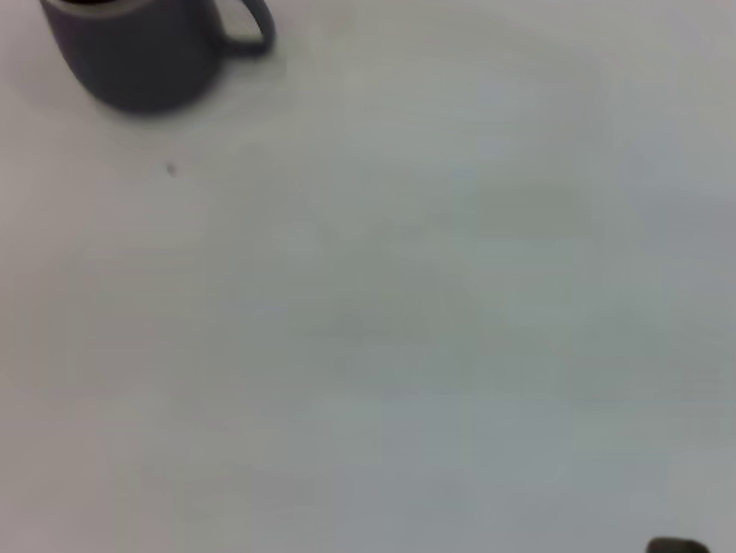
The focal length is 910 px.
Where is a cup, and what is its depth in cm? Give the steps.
Pixel: (142, 54)
Edge pixels: (60, 50), (272, 50)
Span in the image = 272 - 60 = 212 px
Physical span ~ 12.6 cm
Distance = focal length * physical span / span in the image = 910 * 12.6 / 212 = 54.1 cm
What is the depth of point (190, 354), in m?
0.51
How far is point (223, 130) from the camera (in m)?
0.57
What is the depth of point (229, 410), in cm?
49.9
